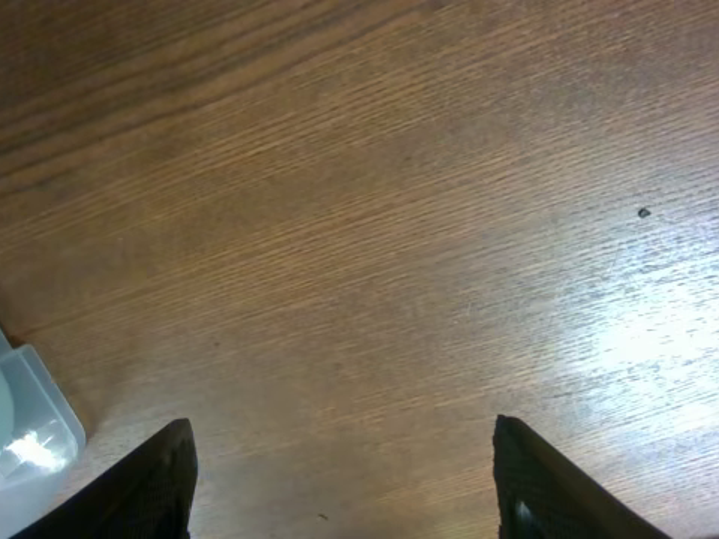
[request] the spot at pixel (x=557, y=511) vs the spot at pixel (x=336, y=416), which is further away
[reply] The spot at pixel (x=336, y=416).
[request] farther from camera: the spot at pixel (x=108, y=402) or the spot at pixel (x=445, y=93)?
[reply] The spot at pixel (x=108, y=402).
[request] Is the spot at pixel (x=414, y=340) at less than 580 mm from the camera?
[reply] Yes.
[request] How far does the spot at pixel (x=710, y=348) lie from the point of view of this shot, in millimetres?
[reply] 244 mm.
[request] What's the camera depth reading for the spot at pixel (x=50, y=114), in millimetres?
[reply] 218 mm.
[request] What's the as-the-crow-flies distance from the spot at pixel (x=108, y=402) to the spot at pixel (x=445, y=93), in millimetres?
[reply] 238 mm.
